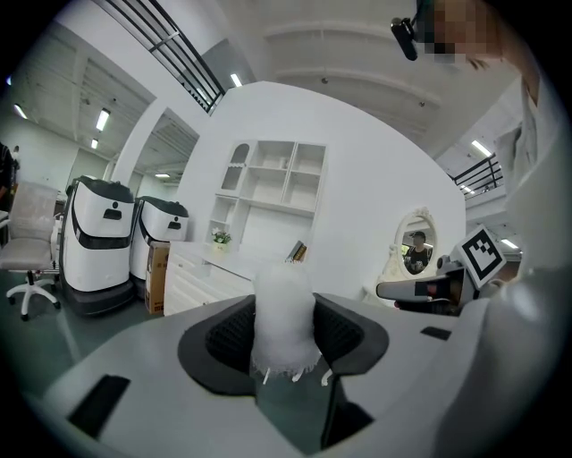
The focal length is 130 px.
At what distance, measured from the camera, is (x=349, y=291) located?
3.649 ft

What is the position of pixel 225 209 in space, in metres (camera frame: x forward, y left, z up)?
(1.410, 0.647, 0.219)

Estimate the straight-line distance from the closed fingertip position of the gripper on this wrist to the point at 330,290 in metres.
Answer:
1.228

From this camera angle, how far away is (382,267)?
107.6 centimetres

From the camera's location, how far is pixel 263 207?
53.62 inches

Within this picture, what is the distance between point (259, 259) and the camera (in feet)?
3.969

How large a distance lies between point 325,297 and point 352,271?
123.7 cm

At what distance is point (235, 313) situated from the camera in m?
0.072

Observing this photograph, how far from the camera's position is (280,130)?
147.3 centimetres

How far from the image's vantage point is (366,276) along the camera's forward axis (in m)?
1.096

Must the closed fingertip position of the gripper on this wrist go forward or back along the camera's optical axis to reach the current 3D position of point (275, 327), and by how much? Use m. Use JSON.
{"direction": "back", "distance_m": 0.029}

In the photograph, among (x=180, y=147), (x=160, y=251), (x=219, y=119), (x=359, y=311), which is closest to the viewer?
(x=359, y=311)

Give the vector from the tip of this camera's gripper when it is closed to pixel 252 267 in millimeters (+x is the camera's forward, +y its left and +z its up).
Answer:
(781, 227, -209)

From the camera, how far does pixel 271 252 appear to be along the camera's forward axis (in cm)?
130.7

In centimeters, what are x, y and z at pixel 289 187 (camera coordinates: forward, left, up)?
(116.6, -4.1, 37.6)

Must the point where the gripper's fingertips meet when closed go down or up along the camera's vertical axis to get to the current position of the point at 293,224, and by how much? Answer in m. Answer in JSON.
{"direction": "up", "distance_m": 0.107}

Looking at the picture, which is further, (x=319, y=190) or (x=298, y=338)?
(x=319, y=190)

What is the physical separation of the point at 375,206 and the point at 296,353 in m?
1.422

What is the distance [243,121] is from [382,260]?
250.2cm

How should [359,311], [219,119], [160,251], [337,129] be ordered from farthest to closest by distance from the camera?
[219,119], [337,129], [160,251], [359,311]

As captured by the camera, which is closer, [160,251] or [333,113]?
[160,251]

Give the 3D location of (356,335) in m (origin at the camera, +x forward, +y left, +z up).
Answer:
(0.054, -0.037, -0.054)

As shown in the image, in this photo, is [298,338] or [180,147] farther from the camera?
[180,147]

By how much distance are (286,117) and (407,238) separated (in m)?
2.006

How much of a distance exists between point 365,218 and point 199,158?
7.795ft

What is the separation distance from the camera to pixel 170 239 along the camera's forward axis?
118.2 centimetres

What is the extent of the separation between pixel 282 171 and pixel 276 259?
827 millimetres
